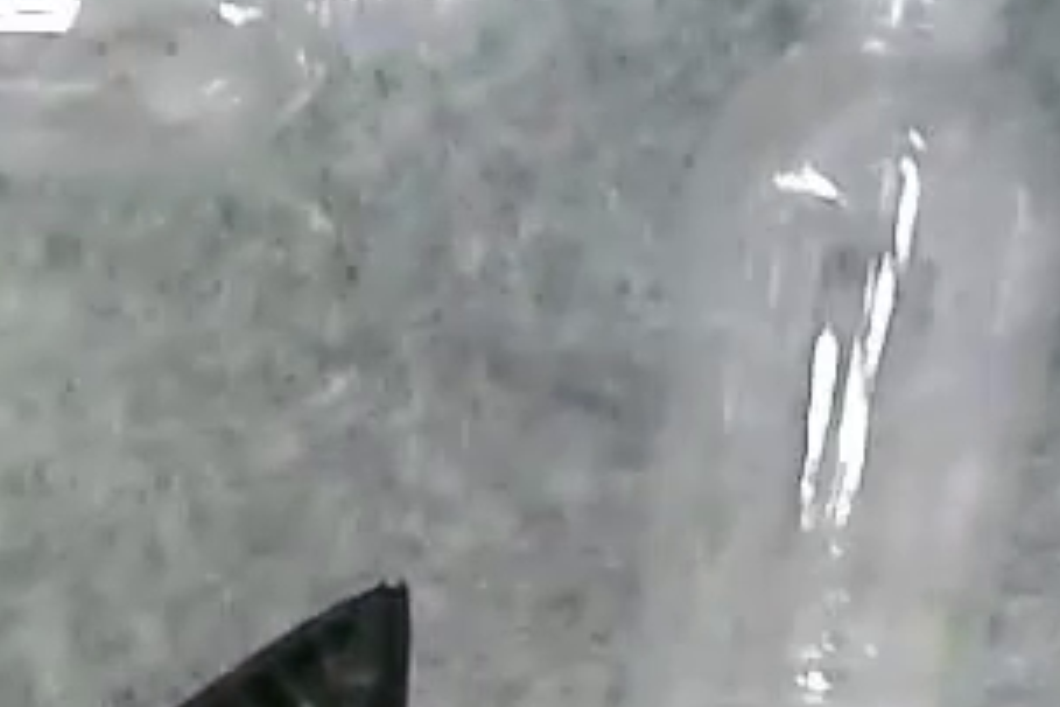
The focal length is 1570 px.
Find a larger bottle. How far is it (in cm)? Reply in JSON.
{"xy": [879, 201], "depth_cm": 19.9}
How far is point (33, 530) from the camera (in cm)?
21.6
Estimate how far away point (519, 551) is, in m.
0.218
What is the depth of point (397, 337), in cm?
20.6
